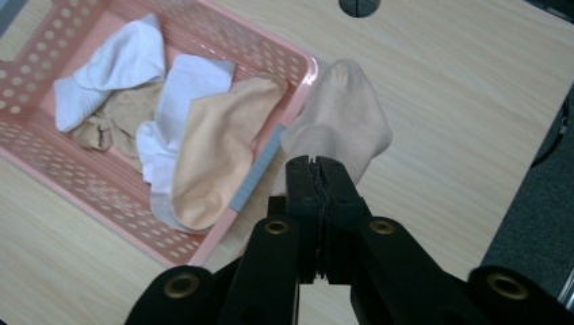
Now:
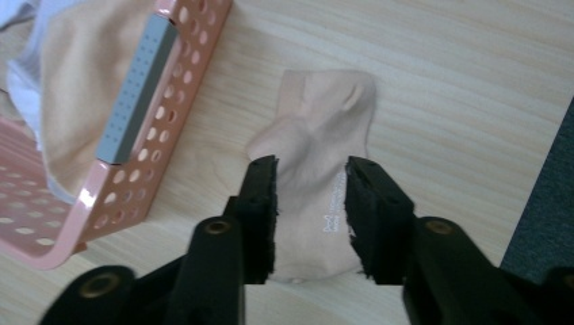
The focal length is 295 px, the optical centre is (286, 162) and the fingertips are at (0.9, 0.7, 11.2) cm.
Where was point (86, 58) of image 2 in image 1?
[211, 131]
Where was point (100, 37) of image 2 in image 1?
[222, 118]
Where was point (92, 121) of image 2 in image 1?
[204, 171]
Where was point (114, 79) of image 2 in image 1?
[221, 143]
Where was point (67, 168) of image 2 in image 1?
[180, 202]
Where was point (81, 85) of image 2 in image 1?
[204, 148]
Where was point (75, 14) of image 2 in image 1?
[210, 102]
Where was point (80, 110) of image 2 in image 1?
[200, 164]
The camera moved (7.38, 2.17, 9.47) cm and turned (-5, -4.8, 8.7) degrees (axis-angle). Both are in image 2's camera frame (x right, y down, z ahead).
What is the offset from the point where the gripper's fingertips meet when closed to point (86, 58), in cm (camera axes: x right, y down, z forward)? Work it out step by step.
Same point in image 1: (211, 131)
Lens distortion: small
Without the rotation = (211, 131) rotated by (5, 4.8, -8.7) degrees = (230, 115)
Parallax in x = 230 - 86 = 144 px
Pixels from centre = 230 - 286 = -56 px
Depth = (focal length × move right - pixels from centre × move ahead) / parallax = (295 × 7.38 - (-56) × 9.47) / 144 = (2177.1 - (-530.32)) / 144 = 2707.42 / 144 = 18.8 cm
Right of the camera ≈ -12.9 cm
Down from the camera ≈ -6.7 cm
From the fingertips = (right, down, depth) - fingertips = (-12.9, -6.7, 18.8) - (0.9, 0.7, 11.2) = (-13.8, -7.4, 7.6) cm
Would the fingertips close on that exact spot? no
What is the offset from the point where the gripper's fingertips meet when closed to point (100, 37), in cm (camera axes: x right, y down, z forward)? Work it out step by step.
Same point in image 1: (222, 118)
Lens distortion: small
Without the rotation = (222, 118) rotated by (5, 4.8, -8.7) degrees = (239, 101)
Parallax in x = 239 - 100 = 139 px
Pixels from centre = 239 - 286 = -47 px
Depth = (focal length × move right - pixels from centre × move ahead) / parallax = (295 × 7.38 - (-47) × 9.47) / 139 = (2177.1 - (-445.09)) / 139 = 2622.19 / 139 = 18.9 cm
Right of the camera ≈ -12.1 cm
Down from the camera ≈ -8.1 cm
From the fingertips = (right, down, depth) - fingertips = (-12.1, -8.1, 18.9) - (0.9, 0.7, 11.2) = (-13.0, -8.8, 7.7) cm
Would the fingertips close on that exact spot? no
